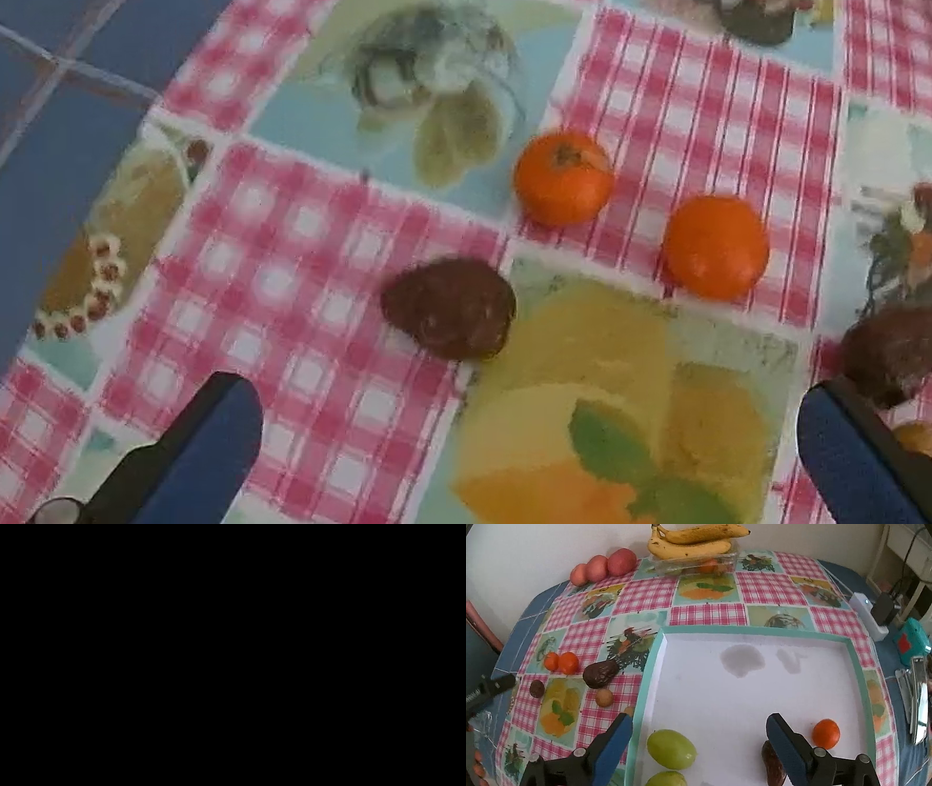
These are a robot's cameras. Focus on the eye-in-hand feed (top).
* **sensor-to-dark brown avocado near <446, 306> distance (millimeters):** 198
* **the dark brown avocado near <446, 306> breadth (millimeters):** 45
